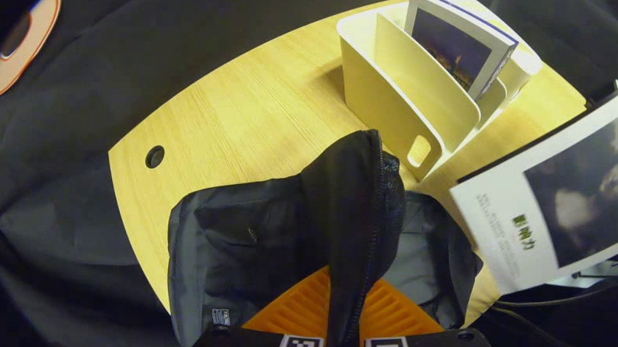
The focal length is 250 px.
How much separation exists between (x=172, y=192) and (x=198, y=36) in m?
0.328

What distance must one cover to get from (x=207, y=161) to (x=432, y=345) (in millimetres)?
425

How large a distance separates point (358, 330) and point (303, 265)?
21.2 centimetres

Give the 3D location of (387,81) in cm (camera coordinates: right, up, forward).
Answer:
(8.5, 11.7, 25.0)

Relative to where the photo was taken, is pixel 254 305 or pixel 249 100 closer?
pixel 254 305

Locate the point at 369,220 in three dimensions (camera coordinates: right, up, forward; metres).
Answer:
(0.029, -0.025, 0.114)

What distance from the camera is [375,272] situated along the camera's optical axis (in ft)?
0.344

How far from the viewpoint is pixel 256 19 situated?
40.3 cm

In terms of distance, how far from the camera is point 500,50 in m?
0.189

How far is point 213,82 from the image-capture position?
46.9 cm

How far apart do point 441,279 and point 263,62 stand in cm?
54.7

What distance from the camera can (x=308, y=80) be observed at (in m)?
0.444

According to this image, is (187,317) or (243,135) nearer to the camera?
(187,317)

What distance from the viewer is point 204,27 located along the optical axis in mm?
354

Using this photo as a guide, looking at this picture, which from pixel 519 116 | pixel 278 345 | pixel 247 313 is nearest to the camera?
pixel 278 345

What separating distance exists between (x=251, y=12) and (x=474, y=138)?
509mm

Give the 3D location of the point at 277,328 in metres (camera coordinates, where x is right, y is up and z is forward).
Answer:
(-0.015, -0.069, 0.080)

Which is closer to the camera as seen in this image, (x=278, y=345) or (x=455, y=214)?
(x=278, y=345)

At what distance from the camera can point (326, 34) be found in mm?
481

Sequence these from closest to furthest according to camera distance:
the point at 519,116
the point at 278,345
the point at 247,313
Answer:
the point at 278,345
the point at 247,313
the point at 519,116

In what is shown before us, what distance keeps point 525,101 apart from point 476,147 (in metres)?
0.260

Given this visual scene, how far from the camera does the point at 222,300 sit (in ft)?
0.864

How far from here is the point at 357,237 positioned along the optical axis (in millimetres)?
115
